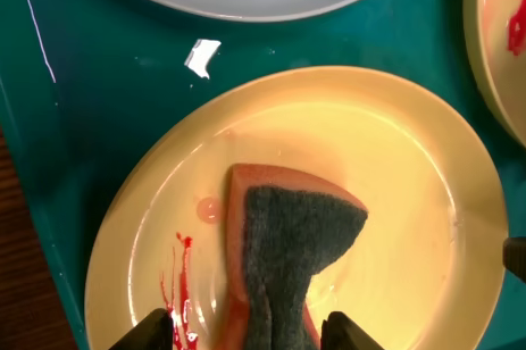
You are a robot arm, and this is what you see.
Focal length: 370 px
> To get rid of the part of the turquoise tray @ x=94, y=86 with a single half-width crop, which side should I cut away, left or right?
left
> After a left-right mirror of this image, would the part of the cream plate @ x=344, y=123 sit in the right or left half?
left
